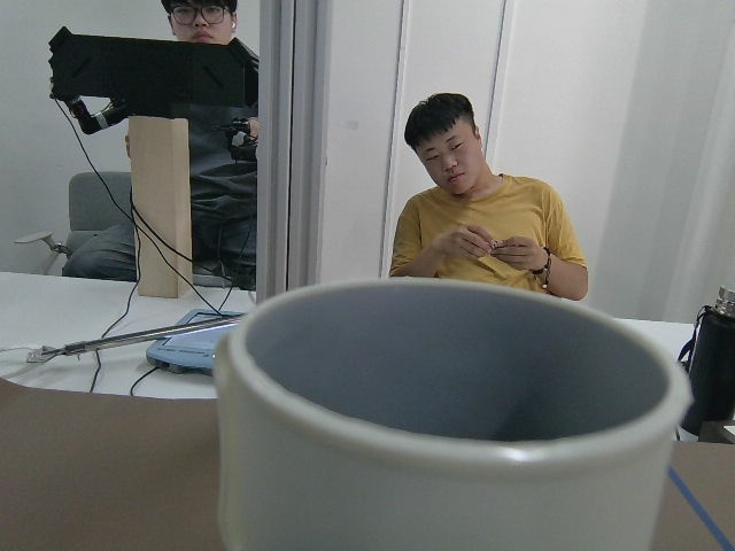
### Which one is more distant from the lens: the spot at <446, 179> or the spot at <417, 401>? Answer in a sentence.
It would be the spot at <446, 179>.

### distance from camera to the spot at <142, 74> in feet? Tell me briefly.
3.5 feet, roughly.

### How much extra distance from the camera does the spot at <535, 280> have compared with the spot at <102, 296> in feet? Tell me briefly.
Roughly 1.0 feet farther from the camera.

